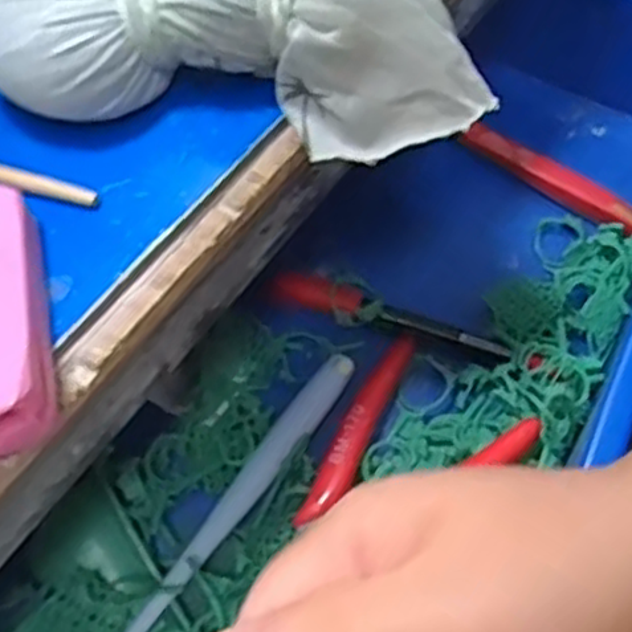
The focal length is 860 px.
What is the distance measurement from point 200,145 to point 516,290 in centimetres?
18.3

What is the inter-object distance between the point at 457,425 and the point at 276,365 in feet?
0.268

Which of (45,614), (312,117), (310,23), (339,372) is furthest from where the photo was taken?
(339,372)

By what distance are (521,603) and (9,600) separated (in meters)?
0.212

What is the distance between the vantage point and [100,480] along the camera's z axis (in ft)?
1.086

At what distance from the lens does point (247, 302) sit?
0.376 metres

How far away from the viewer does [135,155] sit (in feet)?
0.832

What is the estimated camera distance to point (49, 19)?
0.230m

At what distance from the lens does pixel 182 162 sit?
0.251 m

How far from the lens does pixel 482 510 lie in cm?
18.5

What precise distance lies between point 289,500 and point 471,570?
170mm

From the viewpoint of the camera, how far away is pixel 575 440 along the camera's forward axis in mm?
354

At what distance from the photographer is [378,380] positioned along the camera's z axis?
361 millimetres

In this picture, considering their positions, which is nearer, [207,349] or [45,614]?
[45,614]

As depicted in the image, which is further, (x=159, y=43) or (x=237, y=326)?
(x=237, y=326)

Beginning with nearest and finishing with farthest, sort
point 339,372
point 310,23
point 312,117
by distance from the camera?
1. point 310,23
2. point 312,117
3. point 339,372

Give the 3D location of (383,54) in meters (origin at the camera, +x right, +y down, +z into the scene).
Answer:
(0.019, -0.074, 0.241)

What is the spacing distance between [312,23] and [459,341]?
7.02 inches

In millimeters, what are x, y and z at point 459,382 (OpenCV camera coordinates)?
(62, 29, 367)

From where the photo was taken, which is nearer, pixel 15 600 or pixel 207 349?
pixel 15 600

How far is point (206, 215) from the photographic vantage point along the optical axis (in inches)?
9.74

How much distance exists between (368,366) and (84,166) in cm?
16.3

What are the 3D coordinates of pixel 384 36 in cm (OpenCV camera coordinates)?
(1.9, -7.8, 23.7)
